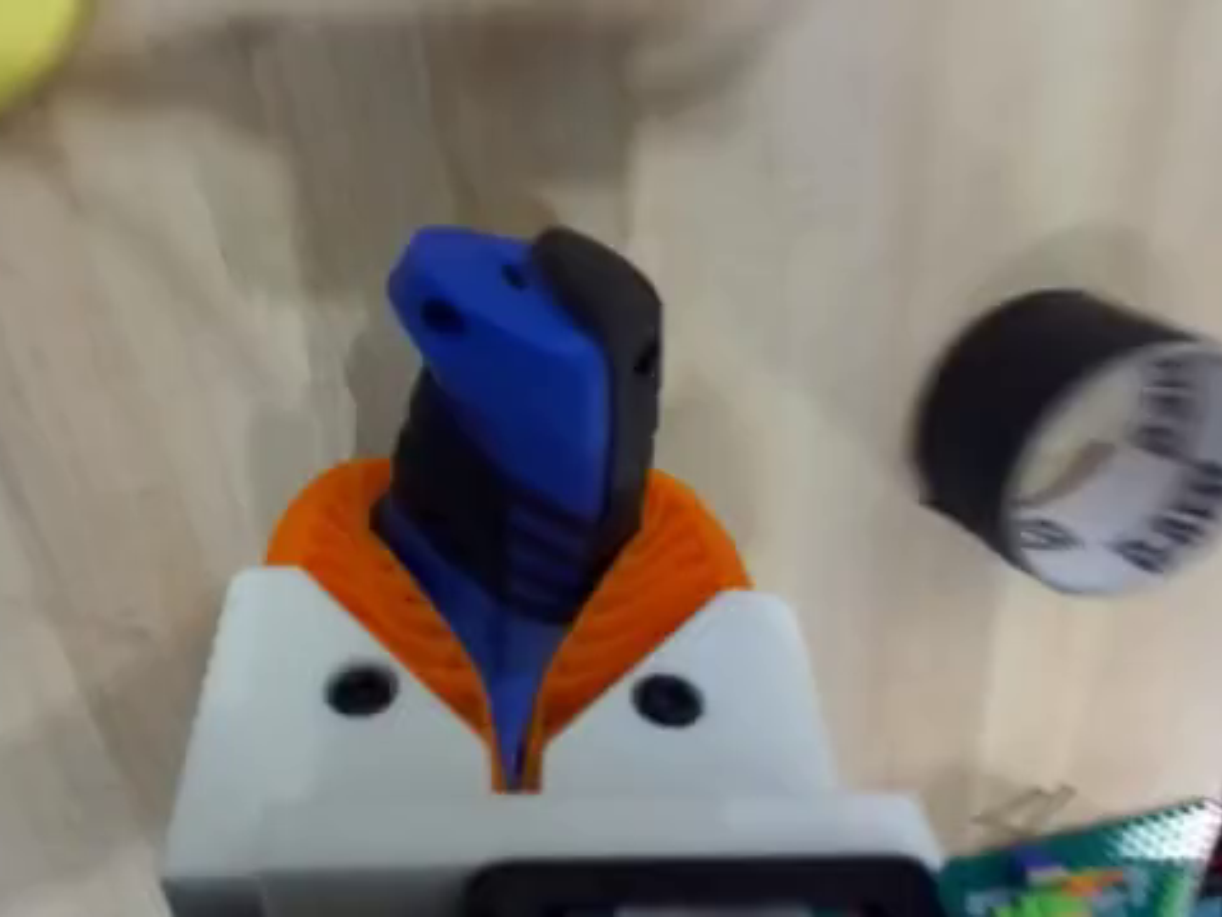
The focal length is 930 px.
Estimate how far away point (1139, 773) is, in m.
0.41
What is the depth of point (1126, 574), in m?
0.29
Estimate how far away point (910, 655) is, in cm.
35.1
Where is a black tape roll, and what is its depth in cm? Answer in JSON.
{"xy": [1095, 472], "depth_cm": 30.7}
